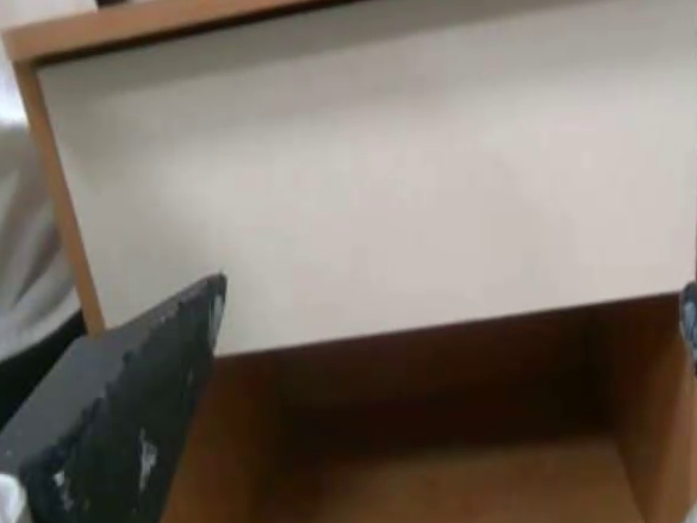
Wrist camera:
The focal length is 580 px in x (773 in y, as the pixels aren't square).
please estimate depth for pixel <465, 56>
(Unit: centimetres) Roughly is fine. Answer: 30 centimetres
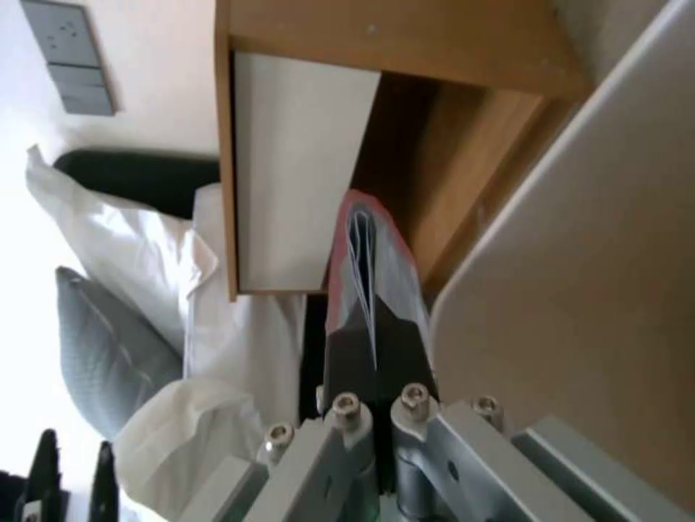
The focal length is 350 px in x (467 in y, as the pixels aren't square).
please estimate depth for pixel <69, 156>
(Unit: centimetres) Roughly is fine. Answer: 76 centimetres
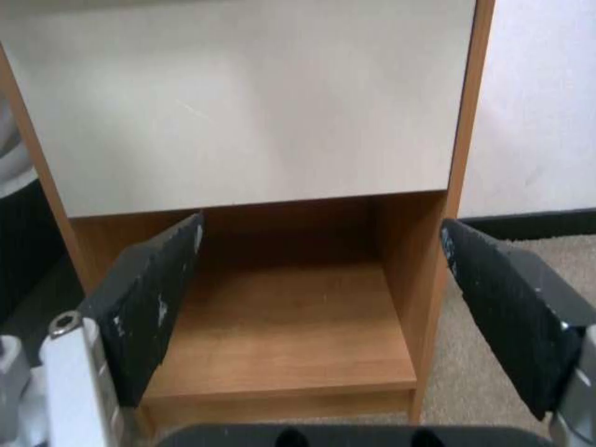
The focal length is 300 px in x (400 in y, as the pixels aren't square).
please estimate depth for pixel <133, 100>
(Unit: centimetres) Roughly is fine. Answer: 24 centimetres
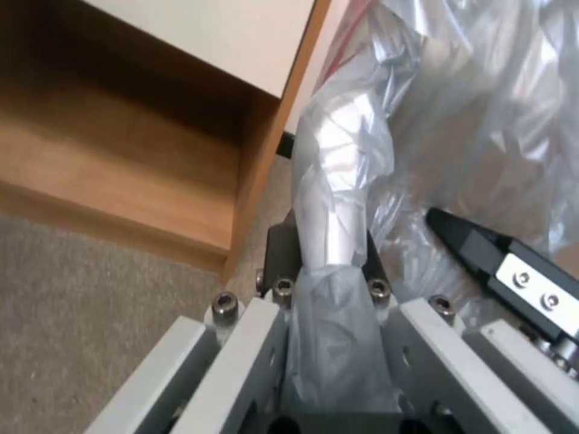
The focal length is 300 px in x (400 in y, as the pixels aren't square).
please estimate depth for pixel <181, 285>
(Unit: centimetres) Roughly is fine. Answer: 46 centimetres
